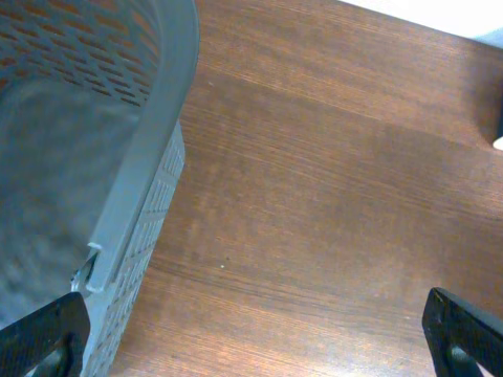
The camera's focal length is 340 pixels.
1. I'm aiming for the grey basket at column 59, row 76: left or right from here? Format: JSON
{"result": "left"}
2. Give the vertical distance between the gripper's pointing direction and the grey basket in the hand-mounted camera view. (in centimetres) Format: JSON Positive means up.
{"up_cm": 1.5}
3. What's the along-axis gap between the gripper tips and the grey basket? (in centimetres) Format: JSON
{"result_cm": 35.1}
